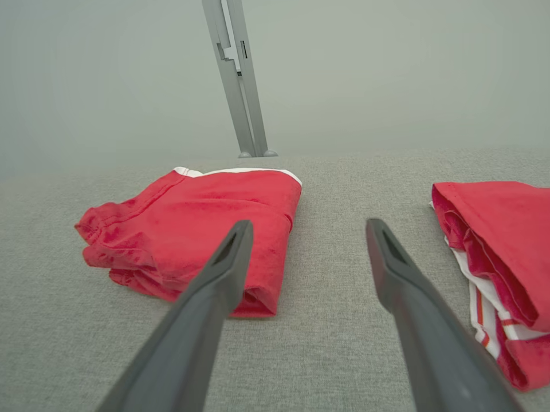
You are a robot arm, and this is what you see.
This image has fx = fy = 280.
Now find how far the surface at [537, 384] is from the surface at [269, 285]. -> ~0.167 m.
Let me know the depth of the surface at [10, 294]. -> ~0.281 m.
Which is nearest the camera out of the surface at [537, 384] and the surface at [49, 23]? -> The surface at [537, 384].
